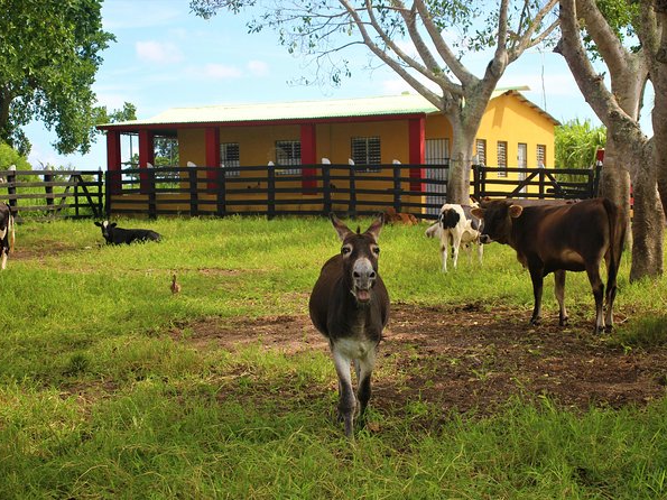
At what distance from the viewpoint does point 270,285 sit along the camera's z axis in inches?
508

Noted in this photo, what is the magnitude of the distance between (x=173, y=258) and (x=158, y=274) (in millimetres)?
1934

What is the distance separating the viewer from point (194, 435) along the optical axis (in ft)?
19.1

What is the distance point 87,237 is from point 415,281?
10921 mm

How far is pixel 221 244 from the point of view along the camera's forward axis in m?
17.9

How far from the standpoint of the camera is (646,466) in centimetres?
492

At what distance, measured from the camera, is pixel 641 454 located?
500 cm

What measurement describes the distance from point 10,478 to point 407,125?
23.8 metres

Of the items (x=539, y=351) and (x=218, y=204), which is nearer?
(x=539, y=351)

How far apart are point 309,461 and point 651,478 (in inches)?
75.7

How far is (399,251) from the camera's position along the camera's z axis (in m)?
16.0

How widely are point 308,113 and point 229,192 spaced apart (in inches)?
178

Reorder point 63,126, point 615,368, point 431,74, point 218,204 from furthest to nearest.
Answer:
point 63,126
point 218,204
point 431,74
point 615,368

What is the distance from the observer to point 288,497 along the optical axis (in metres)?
4.66

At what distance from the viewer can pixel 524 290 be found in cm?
1154

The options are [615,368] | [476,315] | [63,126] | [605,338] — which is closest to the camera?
[615,368]

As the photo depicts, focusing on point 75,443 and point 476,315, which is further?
point 476,315

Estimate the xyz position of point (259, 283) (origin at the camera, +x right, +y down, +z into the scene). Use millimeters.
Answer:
(-1114, 498, 13134)

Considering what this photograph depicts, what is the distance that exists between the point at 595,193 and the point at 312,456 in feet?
56.6

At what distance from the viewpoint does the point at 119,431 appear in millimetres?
5955

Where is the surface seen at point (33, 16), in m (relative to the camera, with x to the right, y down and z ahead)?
(-5.99, -4.66, 17.45)

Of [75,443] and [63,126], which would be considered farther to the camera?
[63,126]

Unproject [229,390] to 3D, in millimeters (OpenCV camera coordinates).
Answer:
(-852, 1150, 7130)
